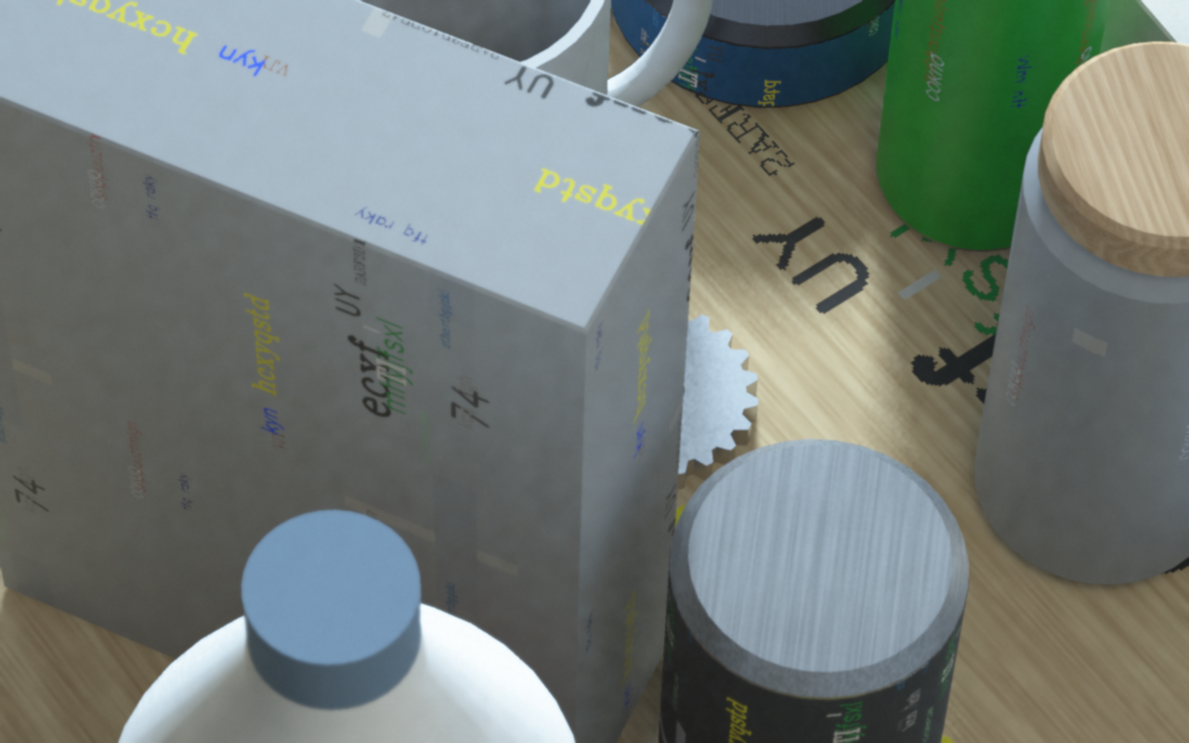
1. What's the as-the-crow-flies distance from the surface at [573, 693] to the surface at [793, 408]?
Approximately 15.0 cm.
2. How far back from the lens is the surface at [573, 693]?
The surface at [573, 693] sits about 100.3 cm away.
3. Are the camera and the surface at [793, 408] more than 60 cm apart? Write 1 for yes and 0 for no.
1
4. Compute the depth of the surface at [115, 730] in camera coordinates.
Maybe 107.2 cm.
